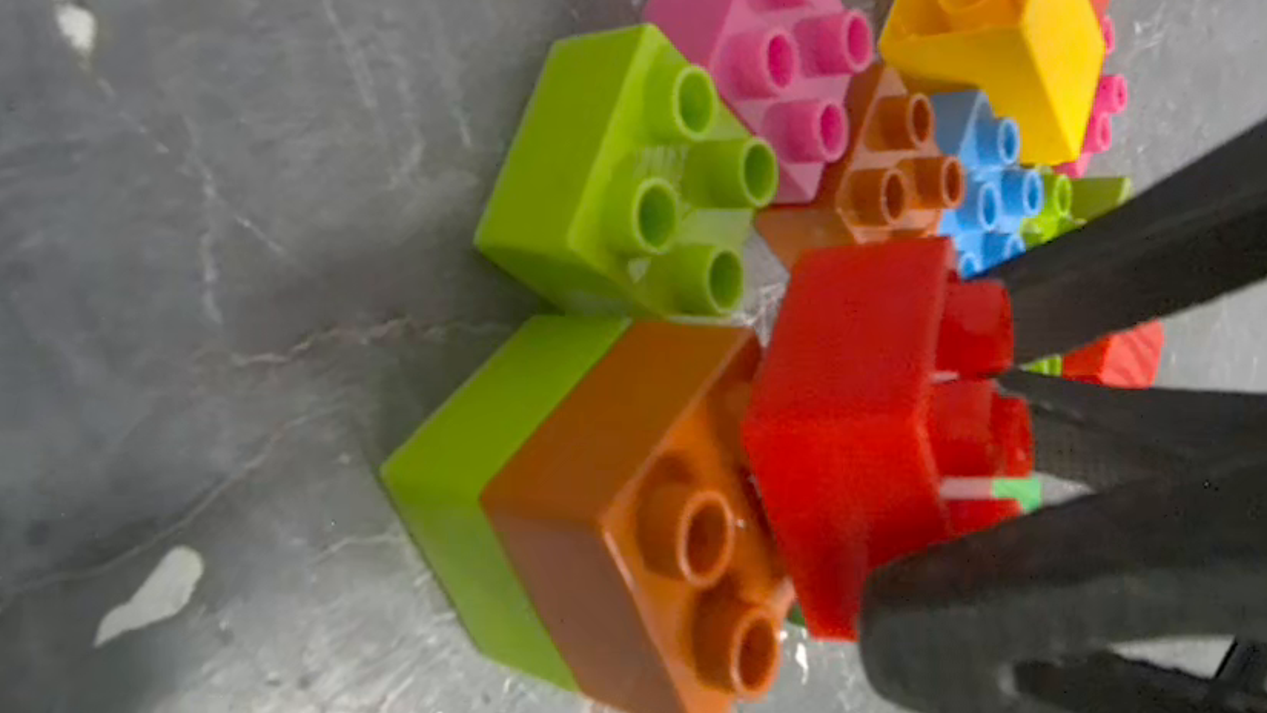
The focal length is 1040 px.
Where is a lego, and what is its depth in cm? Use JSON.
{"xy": [633, 182], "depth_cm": 12.9}
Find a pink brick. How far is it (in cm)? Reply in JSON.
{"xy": [745, 9], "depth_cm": 15.2}
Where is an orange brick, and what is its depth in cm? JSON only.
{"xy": [889, 188], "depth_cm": 18.2}
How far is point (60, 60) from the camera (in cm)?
10.0
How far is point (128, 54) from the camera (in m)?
0.10
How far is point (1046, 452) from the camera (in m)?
0.14
